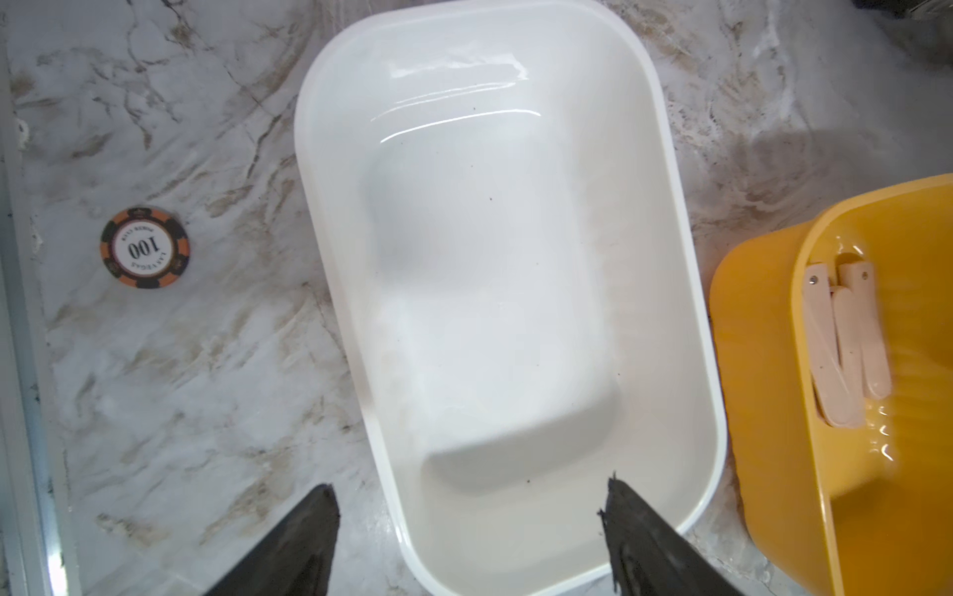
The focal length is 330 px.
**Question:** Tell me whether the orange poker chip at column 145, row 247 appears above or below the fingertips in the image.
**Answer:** Above

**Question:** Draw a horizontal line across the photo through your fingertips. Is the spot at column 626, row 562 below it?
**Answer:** Yep

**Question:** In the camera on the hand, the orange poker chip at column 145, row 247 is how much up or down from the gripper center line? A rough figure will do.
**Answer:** 36 mm up

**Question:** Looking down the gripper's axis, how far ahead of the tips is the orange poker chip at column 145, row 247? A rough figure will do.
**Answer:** About 109 mm

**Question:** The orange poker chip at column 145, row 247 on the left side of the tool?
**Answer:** Yep

